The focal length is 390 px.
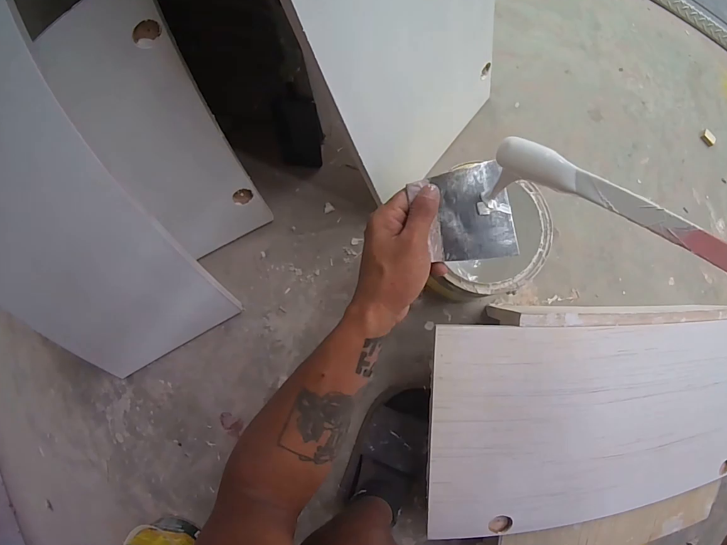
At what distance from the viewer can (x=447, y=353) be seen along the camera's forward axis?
44.6cm

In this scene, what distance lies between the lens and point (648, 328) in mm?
428

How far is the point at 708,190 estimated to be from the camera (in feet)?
2.02

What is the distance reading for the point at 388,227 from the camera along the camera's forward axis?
344mm

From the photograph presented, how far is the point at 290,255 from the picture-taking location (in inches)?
25.61

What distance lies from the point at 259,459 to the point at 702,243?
1.208 ft

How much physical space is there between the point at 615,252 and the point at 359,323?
54.9cm

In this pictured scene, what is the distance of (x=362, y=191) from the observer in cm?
65.6

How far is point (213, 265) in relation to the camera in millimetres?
638

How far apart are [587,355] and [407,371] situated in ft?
0.94

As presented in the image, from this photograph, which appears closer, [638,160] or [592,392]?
[592,392]

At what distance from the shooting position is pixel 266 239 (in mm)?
652

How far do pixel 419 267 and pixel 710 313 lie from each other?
50.1 centimetres

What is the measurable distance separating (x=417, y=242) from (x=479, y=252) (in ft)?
0.25

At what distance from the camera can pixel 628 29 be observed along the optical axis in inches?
26.47

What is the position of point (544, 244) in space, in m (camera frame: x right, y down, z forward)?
(0.219, -0.033, 0.431)

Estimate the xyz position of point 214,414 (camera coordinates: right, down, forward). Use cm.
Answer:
(-27.3, 24.7, 61.5)

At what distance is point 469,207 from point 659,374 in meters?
0.38

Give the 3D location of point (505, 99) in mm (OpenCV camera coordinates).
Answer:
(267, -342, 666)
